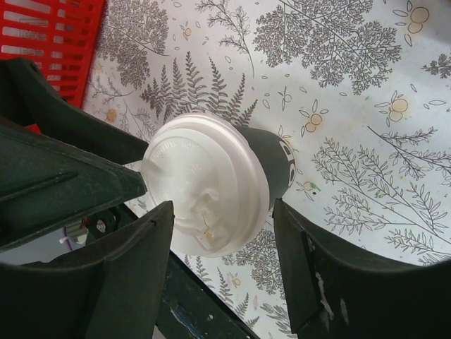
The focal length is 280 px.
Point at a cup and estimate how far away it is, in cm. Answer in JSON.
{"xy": [223, 173], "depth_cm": 15.3}
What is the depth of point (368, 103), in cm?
21.1
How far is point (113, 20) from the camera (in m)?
0.342
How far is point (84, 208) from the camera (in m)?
0.148
